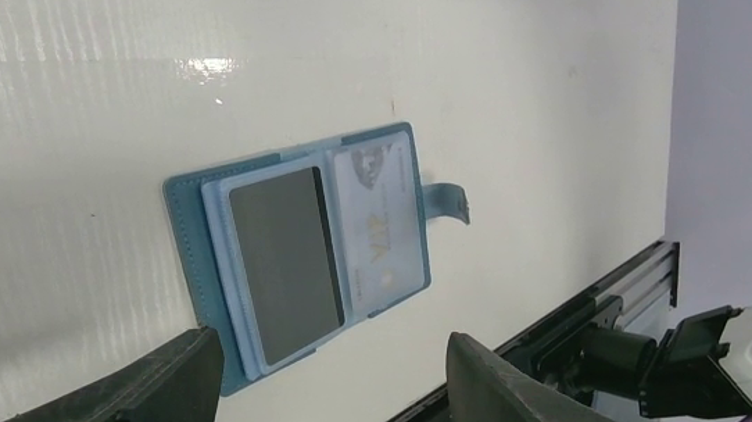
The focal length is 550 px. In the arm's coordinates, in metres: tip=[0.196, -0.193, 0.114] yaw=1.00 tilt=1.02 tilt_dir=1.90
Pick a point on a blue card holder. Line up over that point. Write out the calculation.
Blue card holder: at (375, 203)
Where the gripper would land: (158, 288)
Error right in the picture ≈ 0.122 m
Error up in the picture ≈ 0.033 m
Picture right, in the arm's axes = (cos(yaw), sin(yaw)) = (cos(1.00), sin(1.00)) = (0.540, 0.841)
Picture up, in the arm's axes = (-sin(yaw), cos(yaw)) = (-0.841, 0.540)
Move = error right · picture right + error up · picture up = 0.122 · (0.540, 0.841) + 0.033 · (-0.841, 0.540) = (0.038, 0.120) m
New position = tip + move = (0.196, -0.193) + (0.038, 0.120) = (0.234, -0.073) m
Length of the move = √(0.038² + 0.120²) = 0.126 m
Lined up already (within 0.02 m)? 0.126 ≥ 0.02, so no
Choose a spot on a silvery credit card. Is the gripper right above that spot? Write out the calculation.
Silvery credit card: at (372, 170)
Where the gripper would land: (158, 288)
Error right in the picture ≈ 0.120 m
Error up in the picture ≈ 0.051 m
Picture right, in the arm's axes = (cos(yaw), sin(yaw)) = (cos(1.00), sin(1.00)) = (0.540, 0.841)
Picture up, in the arm's axes = (-sin(yaw), cos(yaw)) = (-0.841, 0.540)
Move = error right · picture right + error up · picture up = 0.120 · (0.540, 0.841) + 0.051 · (-0.841, 0.540) = (0.022, 0.128) m
New position = tip + move = (0.196, -0.193) + (0.022, 0.128) = (0.218, -0.065) m
Length of the move = √(0.022² + 0.128²) = 0.130 m
Lined up (within 0.02 m)? 0.130 ≥ 0.02, so no
